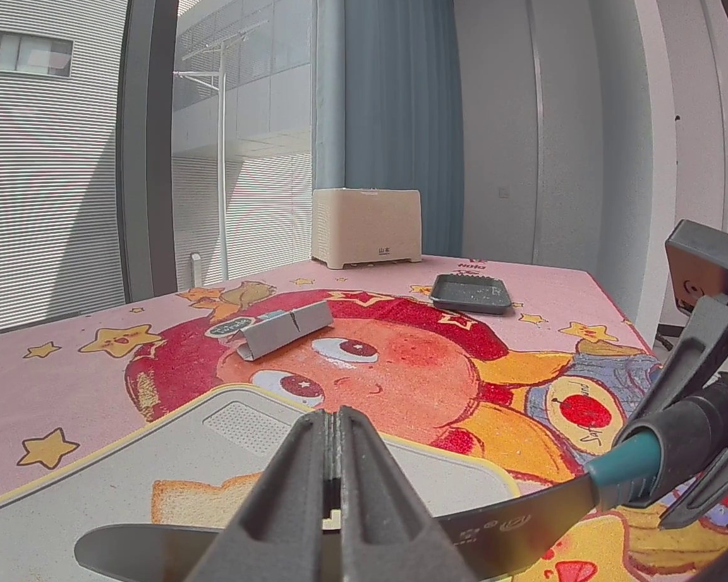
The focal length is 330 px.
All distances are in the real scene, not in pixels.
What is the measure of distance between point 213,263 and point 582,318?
3.136 feet

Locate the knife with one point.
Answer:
(525, 527)

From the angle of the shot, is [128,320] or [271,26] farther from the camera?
[271,26]

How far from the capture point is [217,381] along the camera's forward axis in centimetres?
23.6

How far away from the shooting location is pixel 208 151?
2.827 feet

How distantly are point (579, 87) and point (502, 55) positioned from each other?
0.652 meters

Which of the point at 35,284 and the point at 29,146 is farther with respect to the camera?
the point at 35,284

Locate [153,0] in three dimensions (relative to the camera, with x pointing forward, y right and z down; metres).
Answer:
(0.469, -0.449, -0.635)

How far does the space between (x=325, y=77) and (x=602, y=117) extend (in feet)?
7.348

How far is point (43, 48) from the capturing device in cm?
39.1

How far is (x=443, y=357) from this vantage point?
0.985ft

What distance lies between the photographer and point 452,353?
1.012ft

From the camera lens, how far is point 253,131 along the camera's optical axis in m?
0.997

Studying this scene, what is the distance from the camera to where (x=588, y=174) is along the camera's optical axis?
213.6cm

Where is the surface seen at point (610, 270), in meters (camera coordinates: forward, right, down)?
(1.943, 1.628, -0.097)

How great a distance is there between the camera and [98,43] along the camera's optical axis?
1.621ft

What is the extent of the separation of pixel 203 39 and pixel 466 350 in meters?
1.065

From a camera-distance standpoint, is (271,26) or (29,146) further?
(271,26)
